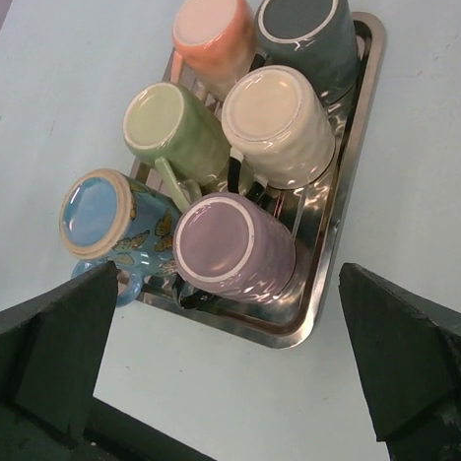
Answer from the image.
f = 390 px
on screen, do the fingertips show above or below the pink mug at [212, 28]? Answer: below
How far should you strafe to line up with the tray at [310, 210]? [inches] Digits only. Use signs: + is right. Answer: +3.0
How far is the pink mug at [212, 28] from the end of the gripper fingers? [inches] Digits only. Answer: 11.6
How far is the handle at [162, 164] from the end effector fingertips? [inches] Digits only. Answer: 9.2
